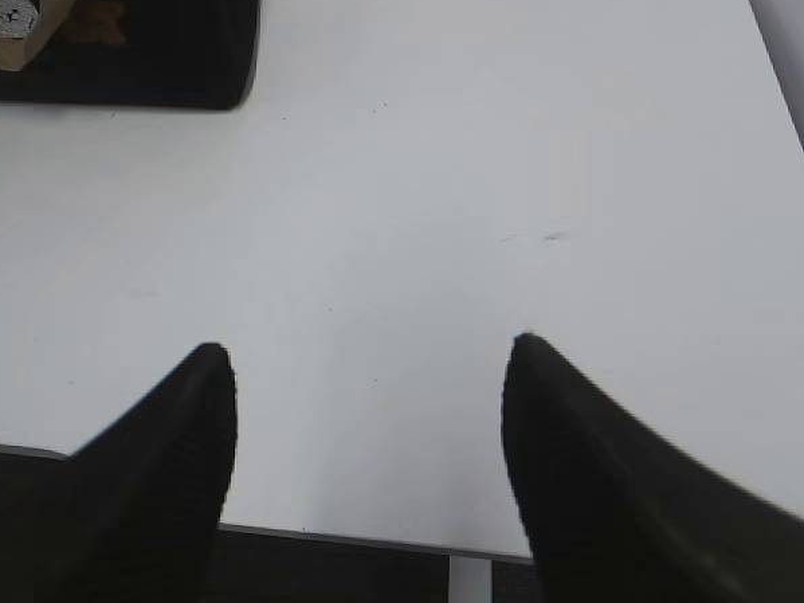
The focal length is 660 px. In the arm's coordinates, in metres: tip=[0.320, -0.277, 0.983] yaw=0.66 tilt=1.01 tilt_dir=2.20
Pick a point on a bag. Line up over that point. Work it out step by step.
Bag: pixel (44, 28)
Spot straight below the gripper: (345, 579)
Error right in the image ≈ -0.170 m
Error up in the image ≈ 0.266 m
Image right, in the arm's axes = (cos(yaw), sin(yaw)) = (cos(0.66), sin(0.66)) = (0.790, 0.613)
Image up, in the arm's axes = (-sin(yaw), cos(yaw)) = (-0.613, 0.790)
Move = error right × image right + error up × image up = -0.170 × (0.790, 0.613) + 0.266 × (-0.613, 0.790) = (-0.297, 0.106) m
Goal = tip + move = (0.320, -0.277) + (-0.297, 0.106) = (0.023, -0.171) m
Length of the move = √((-0.297)² + 0.106²) = 0.315 m
Lined up already (within 0.02 m)? 0.315 ≥ 0.02, so no
